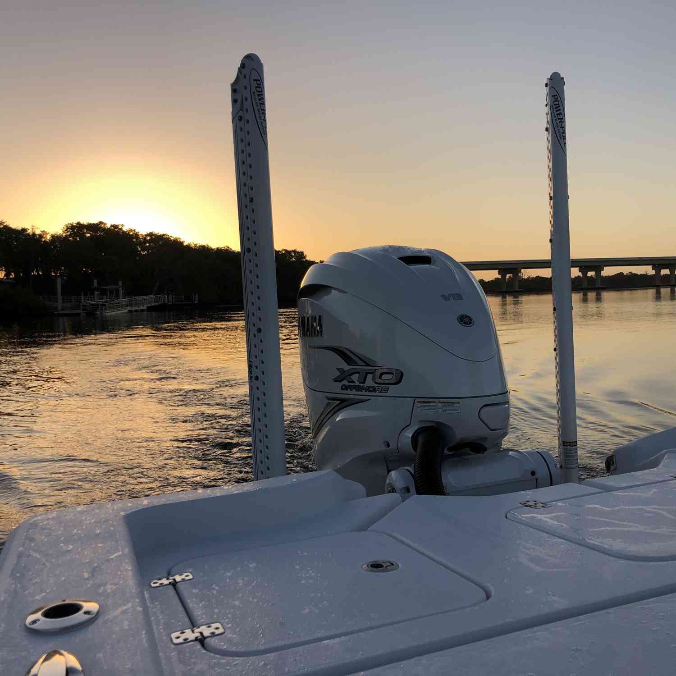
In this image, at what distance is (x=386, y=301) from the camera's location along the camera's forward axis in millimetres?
3412

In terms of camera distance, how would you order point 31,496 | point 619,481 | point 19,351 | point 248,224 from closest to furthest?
point 619,481, point 248,224, point 31,496, point 19,351

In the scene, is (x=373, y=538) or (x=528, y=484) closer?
(x=373, y=538)

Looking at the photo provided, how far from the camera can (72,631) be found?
97cm

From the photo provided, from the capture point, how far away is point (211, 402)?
9.31 m

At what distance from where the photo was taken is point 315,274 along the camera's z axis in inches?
157

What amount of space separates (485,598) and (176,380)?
10.9 metres

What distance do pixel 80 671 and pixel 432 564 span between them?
2.55 feet

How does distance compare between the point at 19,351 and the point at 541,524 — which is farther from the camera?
the point at 19,351

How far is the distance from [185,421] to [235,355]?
797 cm

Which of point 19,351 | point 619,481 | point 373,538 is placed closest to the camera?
point 373,538

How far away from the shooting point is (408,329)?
3291 millimetres

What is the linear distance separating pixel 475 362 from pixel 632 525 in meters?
1.68

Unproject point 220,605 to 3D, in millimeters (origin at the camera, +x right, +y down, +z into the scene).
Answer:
(-221, 501, 1242)

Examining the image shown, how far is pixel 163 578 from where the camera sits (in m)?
1.38

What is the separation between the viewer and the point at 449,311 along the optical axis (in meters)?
3.30

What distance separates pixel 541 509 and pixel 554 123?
2613 millimetres

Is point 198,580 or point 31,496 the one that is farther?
point 31,496

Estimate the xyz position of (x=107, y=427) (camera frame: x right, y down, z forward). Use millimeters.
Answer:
(-2745, 1073, 7918)

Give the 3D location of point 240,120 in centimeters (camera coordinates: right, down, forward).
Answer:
(-42, -95, 290)

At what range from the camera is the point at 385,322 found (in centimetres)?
338

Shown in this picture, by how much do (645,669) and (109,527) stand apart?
1.03m

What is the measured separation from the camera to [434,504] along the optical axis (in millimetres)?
1812
